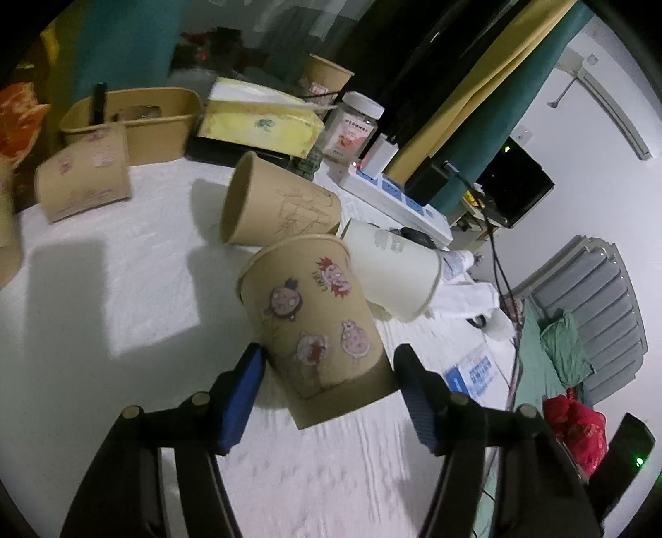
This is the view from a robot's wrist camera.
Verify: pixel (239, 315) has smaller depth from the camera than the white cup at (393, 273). yes
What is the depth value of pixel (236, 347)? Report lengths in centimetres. It's roughly 15.4 cm from the lens.
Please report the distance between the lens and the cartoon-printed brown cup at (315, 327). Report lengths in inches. It's about 4.2 in away.
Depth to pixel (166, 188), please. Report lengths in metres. Estimated at 0.195 m.
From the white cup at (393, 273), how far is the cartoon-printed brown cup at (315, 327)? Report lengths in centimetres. They're about 10.7 cm apart.
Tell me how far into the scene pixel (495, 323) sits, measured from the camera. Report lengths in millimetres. It's about 306 mm away.
